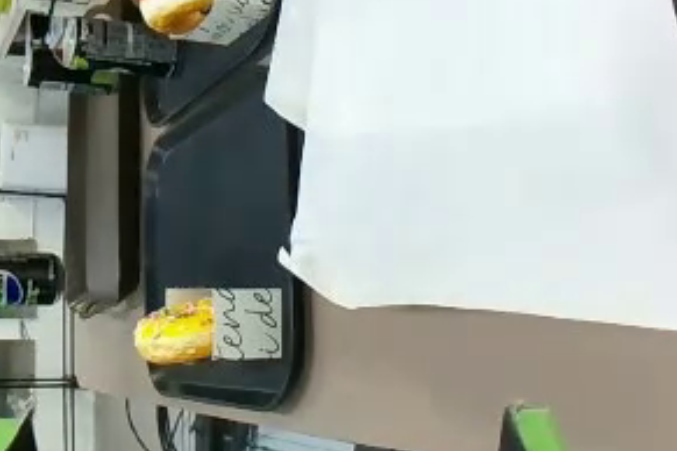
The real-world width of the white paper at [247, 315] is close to 0.046 metres.
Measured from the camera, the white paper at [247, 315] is 0.599 metres away.
